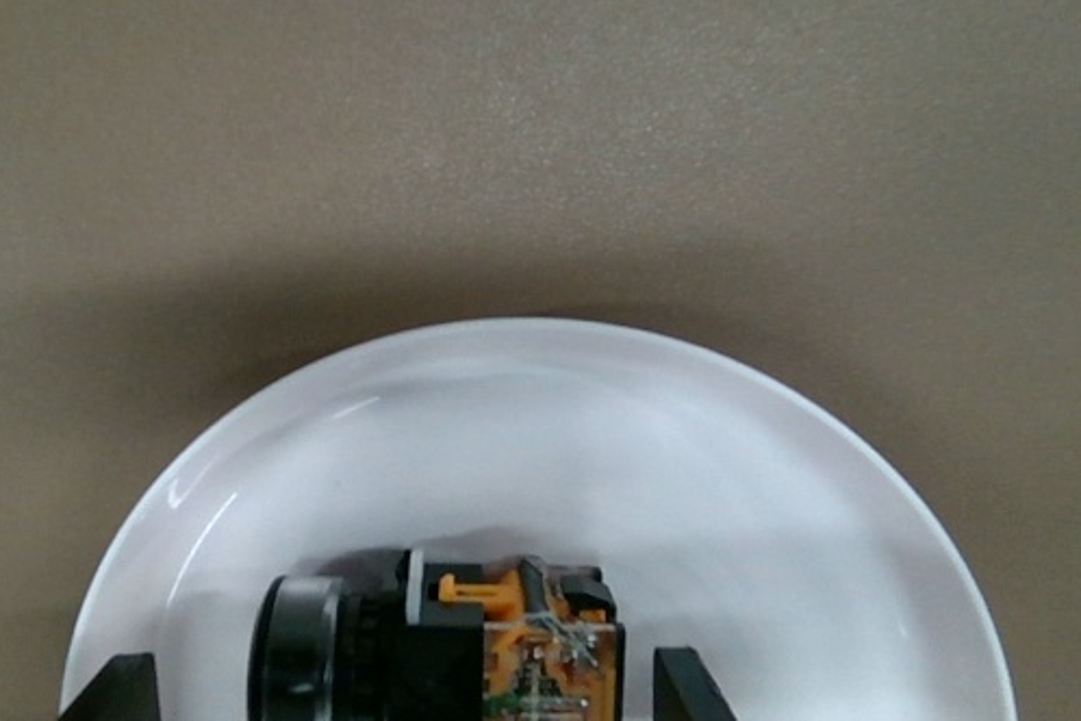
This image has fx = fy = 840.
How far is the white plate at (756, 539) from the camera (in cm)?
16.2
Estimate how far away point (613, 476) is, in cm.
16.7
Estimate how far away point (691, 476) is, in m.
0.165
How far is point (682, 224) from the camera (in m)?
0.164
